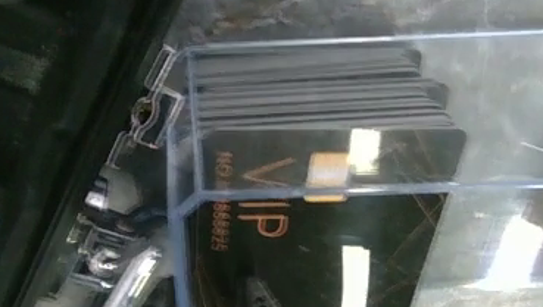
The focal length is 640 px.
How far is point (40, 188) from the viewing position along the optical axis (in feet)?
0.417

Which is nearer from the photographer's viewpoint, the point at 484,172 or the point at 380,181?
the point at 380,181

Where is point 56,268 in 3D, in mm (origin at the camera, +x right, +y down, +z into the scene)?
(-49, 26, 139)

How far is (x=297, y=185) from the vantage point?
138mm

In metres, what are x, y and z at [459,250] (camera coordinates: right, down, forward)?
(0.060, 0.032, 0.208)

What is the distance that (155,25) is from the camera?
0.374 feet

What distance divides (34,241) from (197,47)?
6.0 cm

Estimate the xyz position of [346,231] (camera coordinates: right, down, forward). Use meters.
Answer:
(0.016, 0.018, 0.144)

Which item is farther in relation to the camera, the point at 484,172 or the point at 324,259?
the point at 484,172

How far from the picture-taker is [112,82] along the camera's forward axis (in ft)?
0.383

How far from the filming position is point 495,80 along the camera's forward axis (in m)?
0.175

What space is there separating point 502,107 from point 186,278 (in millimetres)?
99

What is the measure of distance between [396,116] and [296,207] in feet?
0.100

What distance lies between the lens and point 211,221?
0.446ft

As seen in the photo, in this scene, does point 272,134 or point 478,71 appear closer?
point 272,134

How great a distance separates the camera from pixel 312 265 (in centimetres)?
14.5

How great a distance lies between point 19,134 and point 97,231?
31 mm

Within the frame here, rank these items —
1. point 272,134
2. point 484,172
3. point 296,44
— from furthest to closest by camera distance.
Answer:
point 484,172, point 296,44, point 272,134

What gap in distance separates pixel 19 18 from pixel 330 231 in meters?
0.082

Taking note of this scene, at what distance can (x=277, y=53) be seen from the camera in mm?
159

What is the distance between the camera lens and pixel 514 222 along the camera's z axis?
20.5 cm

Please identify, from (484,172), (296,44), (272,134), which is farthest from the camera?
(484,172)

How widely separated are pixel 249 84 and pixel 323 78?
0.059 feet
